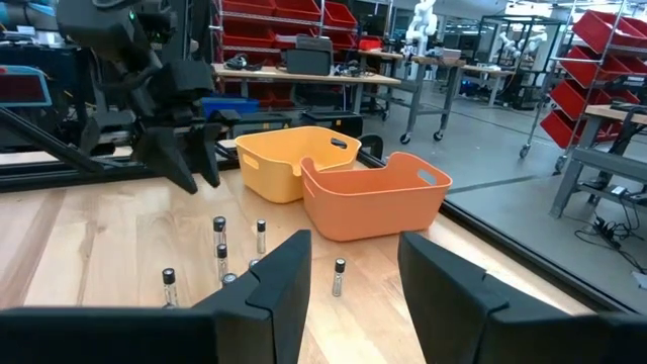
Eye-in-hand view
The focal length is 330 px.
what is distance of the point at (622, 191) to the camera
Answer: About 2417 millimeters from the camera.
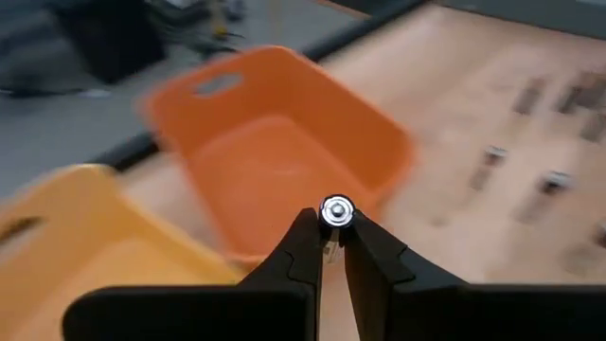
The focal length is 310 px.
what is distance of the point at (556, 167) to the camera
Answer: About 276 millimeters from the camera.
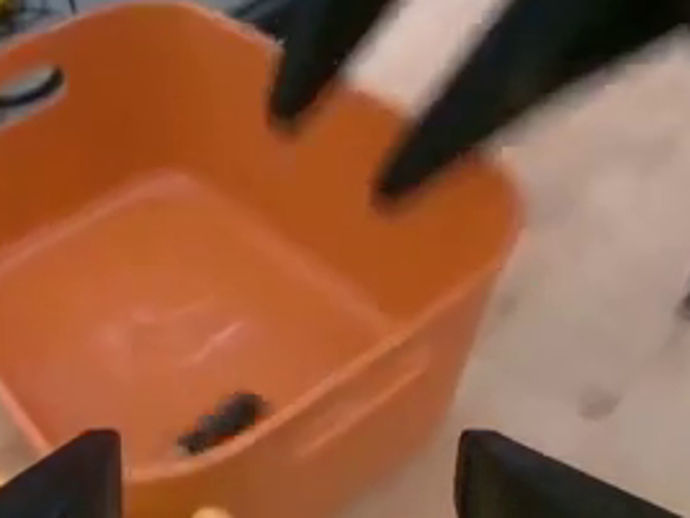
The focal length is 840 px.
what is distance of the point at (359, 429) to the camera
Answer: About 213 millimeters from the camera.
